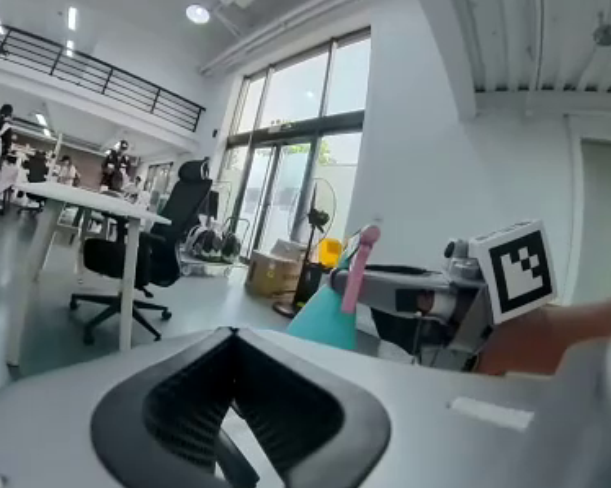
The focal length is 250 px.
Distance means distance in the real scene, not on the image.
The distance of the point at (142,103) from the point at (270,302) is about 5.17 metres.
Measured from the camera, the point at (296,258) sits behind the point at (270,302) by 0.55 metres.
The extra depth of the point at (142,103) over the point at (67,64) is 1.59 metres.
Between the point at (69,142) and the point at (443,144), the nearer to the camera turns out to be the point at (443,144).
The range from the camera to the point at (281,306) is 2.66 metres.
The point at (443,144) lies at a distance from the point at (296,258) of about 2.18 metres.
